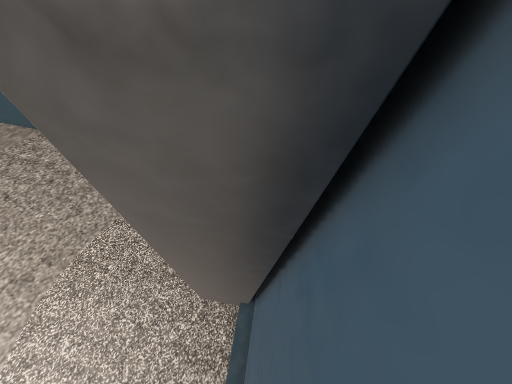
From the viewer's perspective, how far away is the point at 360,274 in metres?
0.149

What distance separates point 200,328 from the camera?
3.341 feet

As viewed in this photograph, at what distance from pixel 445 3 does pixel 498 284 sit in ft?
0.351

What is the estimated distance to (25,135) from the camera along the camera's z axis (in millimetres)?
1661

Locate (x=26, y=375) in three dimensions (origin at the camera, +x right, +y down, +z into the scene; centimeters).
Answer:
(-102.0, 81.5, 85.7)

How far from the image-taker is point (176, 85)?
118mm

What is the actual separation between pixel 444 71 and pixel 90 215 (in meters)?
1.735

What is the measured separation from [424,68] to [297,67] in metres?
0.090

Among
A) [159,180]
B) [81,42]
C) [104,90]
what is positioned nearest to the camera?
[81,42]

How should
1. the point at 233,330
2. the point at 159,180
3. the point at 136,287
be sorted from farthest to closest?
1. the point at 136,287
2. the point at 233,330
3. the point at 159,180

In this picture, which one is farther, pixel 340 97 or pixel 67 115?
pixel 67 115

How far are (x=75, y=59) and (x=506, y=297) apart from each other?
22.9 centimetres

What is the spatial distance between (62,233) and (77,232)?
8.4cm

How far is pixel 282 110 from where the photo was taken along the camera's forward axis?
0.394 feet

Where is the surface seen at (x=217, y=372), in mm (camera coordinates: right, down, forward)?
(-185, 868, 927)

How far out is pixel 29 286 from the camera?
104.6 cm

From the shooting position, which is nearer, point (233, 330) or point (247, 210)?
point (247, 210)

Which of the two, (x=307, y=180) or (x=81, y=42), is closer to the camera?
(x=81, y=42)

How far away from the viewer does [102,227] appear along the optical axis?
1.272m

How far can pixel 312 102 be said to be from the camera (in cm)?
11.3

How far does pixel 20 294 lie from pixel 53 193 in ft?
2.194

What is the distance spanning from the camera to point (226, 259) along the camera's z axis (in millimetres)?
398

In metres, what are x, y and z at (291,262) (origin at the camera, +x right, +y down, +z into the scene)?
(0.069, 0.136, 0.372)
